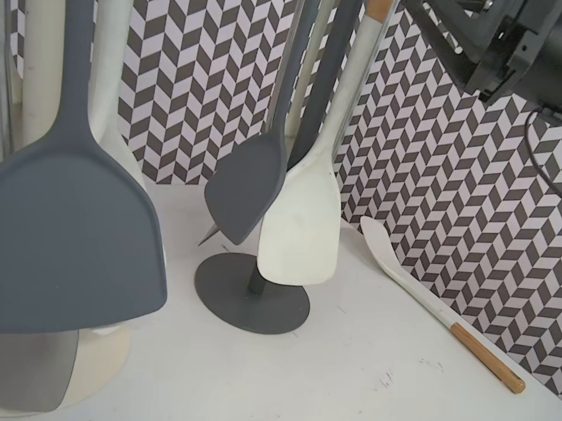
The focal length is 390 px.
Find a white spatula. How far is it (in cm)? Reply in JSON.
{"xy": [474, 341], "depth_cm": 55.0}
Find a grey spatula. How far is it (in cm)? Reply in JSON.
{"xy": [64, 253], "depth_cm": 21.0}
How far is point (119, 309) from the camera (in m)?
0.237
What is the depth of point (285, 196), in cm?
38.5
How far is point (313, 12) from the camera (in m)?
0.323
